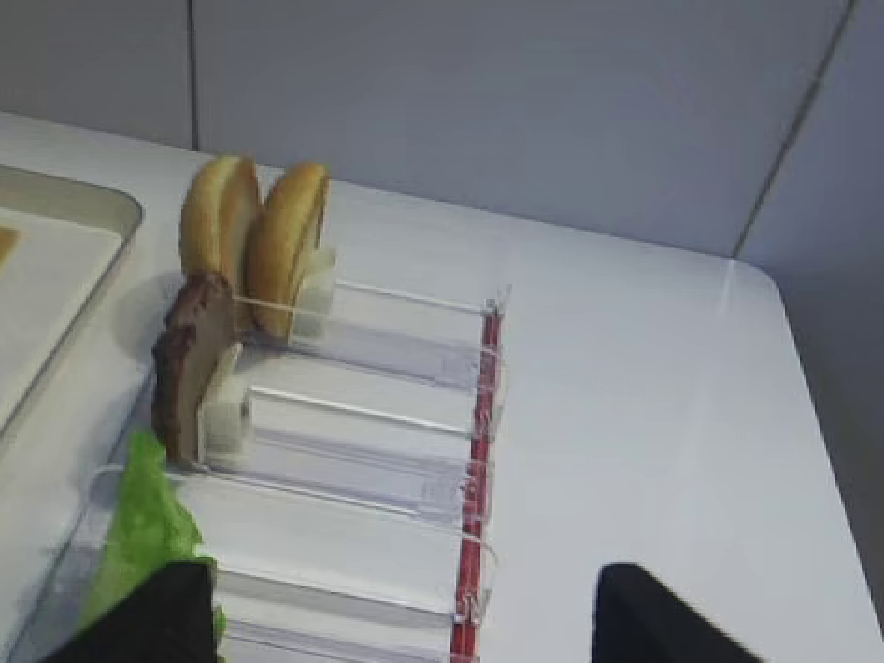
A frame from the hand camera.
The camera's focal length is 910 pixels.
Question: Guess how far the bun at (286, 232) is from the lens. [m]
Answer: 0.472 m

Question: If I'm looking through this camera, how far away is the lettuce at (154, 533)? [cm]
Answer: 31.2 cm

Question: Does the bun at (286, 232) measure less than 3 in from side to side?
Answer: Yes

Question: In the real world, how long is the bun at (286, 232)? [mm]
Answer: 90 mm

